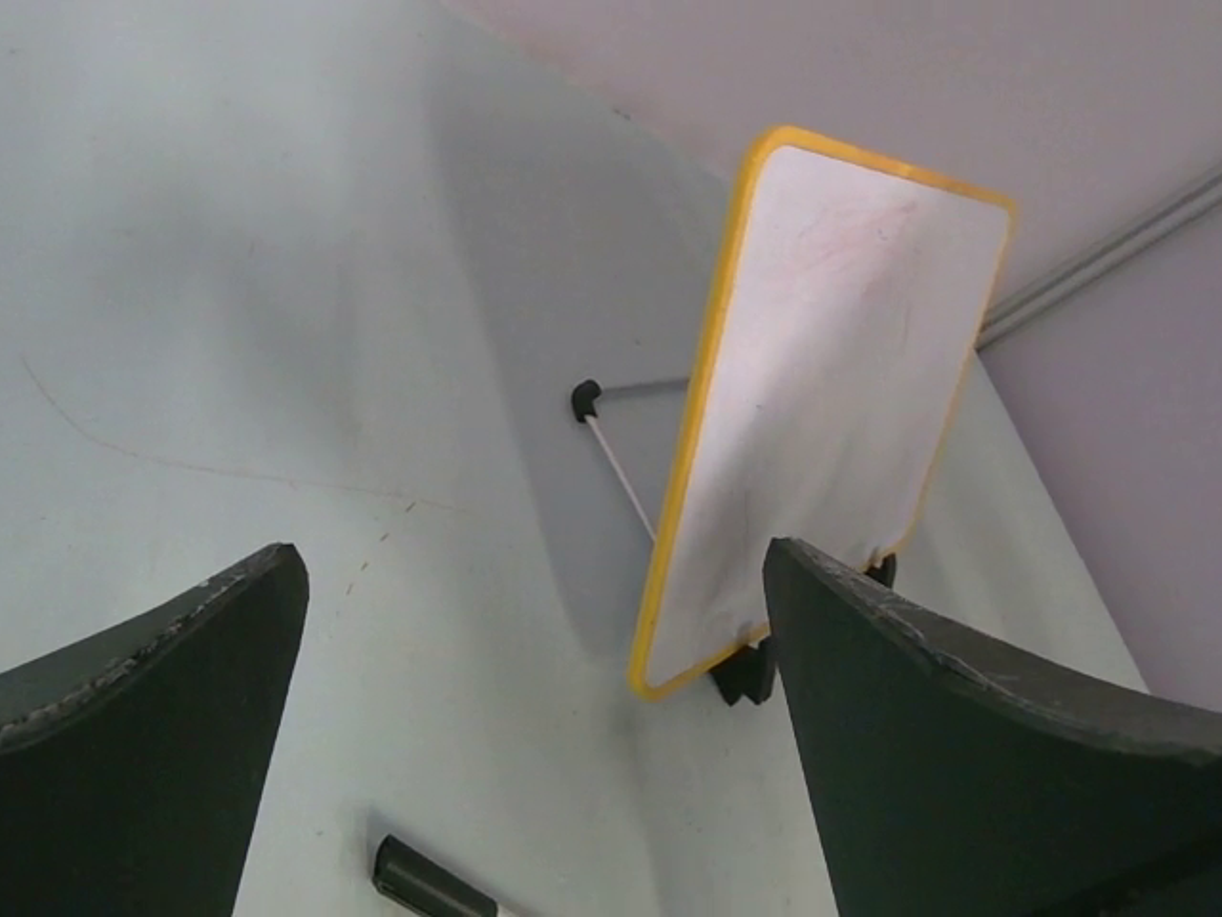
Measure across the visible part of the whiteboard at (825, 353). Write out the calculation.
Physical size ≈ 21.6 cm
Endpoints: (725, 658), (889, 161)
Size in pixels = √((889 − 725)² + (658 − 161)²) = 523 px
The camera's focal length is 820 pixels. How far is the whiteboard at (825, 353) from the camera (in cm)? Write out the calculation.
Depth = focal length × physical size ÷ size in pixels = 820 × 21.6 ÷ 523 = 33.9 cm
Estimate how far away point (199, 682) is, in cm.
10.2
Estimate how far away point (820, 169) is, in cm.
27.7
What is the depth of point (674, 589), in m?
0.304
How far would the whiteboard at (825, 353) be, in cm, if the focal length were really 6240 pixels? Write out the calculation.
Depth = focal length × physical size ÷ size in pixels = 6240 × 21.6 ÷ 523 = 257.7 cm
